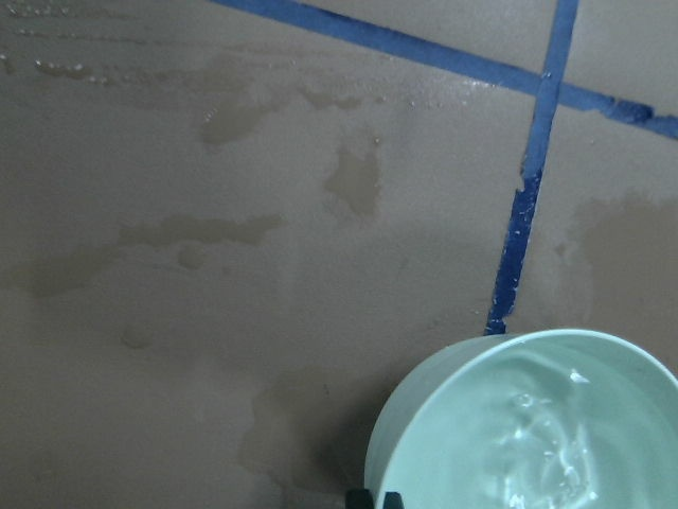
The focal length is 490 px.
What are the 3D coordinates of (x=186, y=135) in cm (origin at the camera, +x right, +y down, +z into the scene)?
(-6.0, -4.8, 19.3)

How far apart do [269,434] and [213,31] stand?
0.530ft

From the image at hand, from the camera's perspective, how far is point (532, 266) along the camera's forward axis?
0.21 meters

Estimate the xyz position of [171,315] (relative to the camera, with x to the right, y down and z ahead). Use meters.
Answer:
(-0.066, 0.023, 0.193)

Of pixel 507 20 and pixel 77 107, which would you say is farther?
pixel 507 20

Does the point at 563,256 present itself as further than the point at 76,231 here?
Yes

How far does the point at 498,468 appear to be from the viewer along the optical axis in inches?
7.95

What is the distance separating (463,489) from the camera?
0.653 feet

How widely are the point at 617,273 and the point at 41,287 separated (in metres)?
0.24

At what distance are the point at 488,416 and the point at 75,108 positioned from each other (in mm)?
202

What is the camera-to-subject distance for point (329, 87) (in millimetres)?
201

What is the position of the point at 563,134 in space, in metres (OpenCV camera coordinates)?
(0.097, -0.053, 0.213)

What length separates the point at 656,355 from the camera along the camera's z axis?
21.9 cm

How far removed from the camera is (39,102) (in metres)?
0.19

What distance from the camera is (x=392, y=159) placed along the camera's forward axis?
0.668 feet

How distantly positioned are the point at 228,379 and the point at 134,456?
4.6 centimetres

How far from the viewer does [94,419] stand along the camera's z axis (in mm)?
189

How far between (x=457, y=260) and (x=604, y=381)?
0.239ft

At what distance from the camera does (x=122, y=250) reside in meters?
0.19

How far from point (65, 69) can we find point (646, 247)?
0.827ft

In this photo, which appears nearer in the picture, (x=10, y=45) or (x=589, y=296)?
(x=10, y=45)
